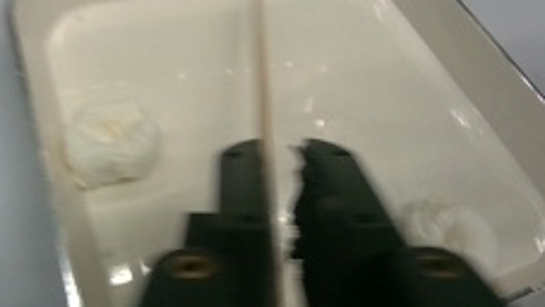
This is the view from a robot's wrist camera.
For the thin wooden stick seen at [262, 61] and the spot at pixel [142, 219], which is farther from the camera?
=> The thin wooden stick seen at [262, 61]
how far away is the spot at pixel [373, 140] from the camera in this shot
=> Approx. 17.2 centimetres
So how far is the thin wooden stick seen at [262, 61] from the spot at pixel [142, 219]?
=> Approx. 7.3 centimetres
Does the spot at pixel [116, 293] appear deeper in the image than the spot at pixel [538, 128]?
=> No
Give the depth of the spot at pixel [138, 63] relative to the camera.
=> Approx. 17.1 centimetres
